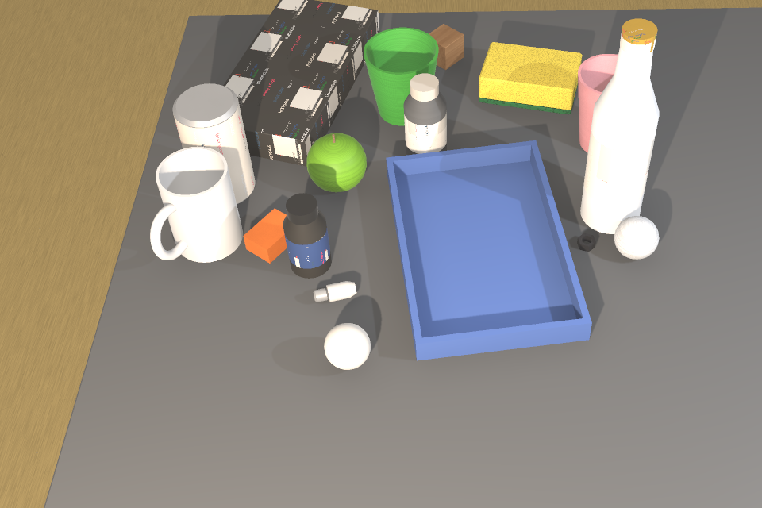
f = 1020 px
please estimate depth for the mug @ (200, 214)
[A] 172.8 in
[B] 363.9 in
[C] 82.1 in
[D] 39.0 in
D
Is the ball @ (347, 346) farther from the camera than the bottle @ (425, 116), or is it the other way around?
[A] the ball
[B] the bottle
B
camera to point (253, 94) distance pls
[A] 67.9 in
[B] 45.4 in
B
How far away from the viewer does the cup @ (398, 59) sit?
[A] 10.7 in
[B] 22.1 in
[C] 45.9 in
C
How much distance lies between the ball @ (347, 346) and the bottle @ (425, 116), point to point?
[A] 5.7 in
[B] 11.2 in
B
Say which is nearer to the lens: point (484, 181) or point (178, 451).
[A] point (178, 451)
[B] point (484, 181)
A
